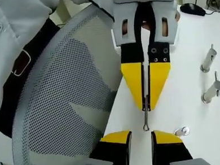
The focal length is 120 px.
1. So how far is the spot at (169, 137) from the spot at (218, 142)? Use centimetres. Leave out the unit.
18.1
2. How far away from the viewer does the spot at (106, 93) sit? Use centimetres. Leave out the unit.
30.4
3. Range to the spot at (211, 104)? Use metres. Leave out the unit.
0.179
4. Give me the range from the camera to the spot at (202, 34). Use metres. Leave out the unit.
0.271
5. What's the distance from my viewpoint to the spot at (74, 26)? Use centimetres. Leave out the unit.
23.2
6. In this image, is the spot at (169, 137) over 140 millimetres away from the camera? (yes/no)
no
